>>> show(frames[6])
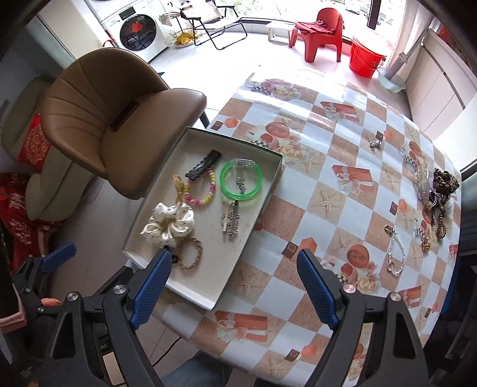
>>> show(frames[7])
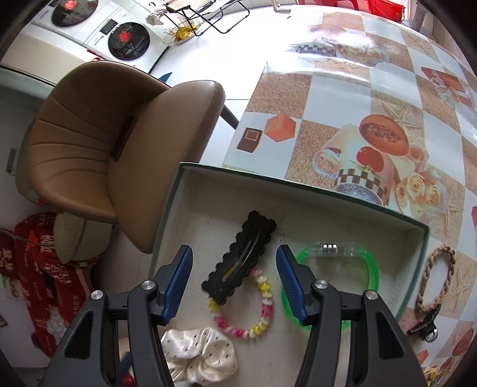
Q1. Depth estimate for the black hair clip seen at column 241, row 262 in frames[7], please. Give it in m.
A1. 0.139m

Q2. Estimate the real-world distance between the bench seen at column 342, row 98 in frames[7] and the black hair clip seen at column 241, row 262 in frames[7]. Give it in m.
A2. 0.181m

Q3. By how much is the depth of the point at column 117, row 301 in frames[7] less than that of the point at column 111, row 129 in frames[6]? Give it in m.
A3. 0.580m

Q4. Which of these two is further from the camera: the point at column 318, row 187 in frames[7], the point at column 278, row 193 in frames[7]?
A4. the point at column 278, row 193 in frames[7]

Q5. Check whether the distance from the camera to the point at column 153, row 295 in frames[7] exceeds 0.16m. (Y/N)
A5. N

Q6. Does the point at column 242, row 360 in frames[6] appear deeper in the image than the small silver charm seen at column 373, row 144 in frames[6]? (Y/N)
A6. N

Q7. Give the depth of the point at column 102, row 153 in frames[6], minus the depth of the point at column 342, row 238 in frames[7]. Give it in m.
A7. 0.502m

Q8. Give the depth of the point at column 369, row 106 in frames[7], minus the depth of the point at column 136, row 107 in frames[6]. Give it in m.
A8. -0.523m

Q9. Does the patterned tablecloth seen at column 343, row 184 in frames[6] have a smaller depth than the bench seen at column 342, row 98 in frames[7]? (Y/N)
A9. N

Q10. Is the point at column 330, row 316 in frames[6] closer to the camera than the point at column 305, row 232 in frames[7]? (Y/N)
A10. Y

